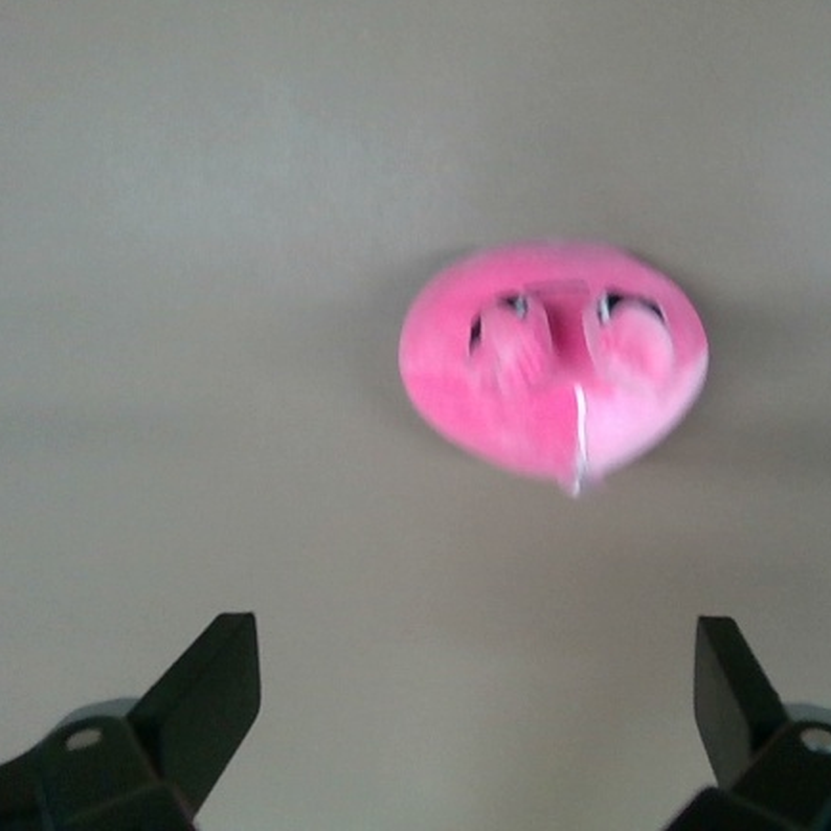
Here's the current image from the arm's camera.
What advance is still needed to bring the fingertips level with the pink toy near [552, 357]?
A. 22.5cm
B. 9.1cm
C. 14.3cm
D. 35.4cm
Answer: A. 22.5cm
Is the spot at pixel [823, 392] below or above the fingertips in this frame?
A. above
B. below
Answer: A. above
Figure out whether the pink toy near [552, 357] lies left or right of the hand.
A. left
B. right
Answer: B. right
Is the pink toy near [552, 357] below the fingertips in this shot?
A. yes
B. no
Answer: B. no
